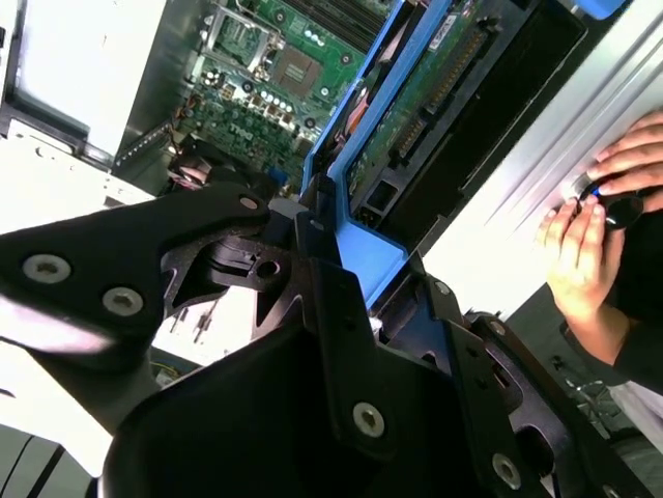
* **the point at (97,145) camera depth:** 31.7 centimetres.
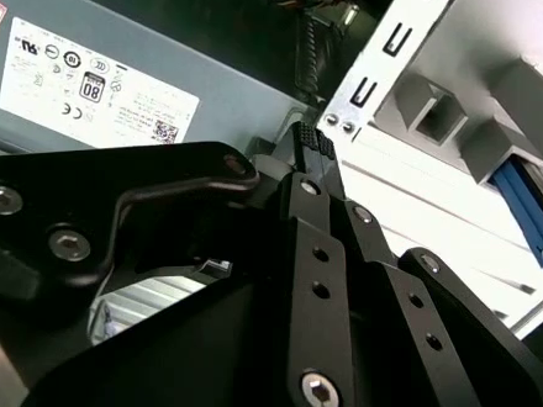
* **the point at (186,10) camera depth:** 21.8 centimetres.
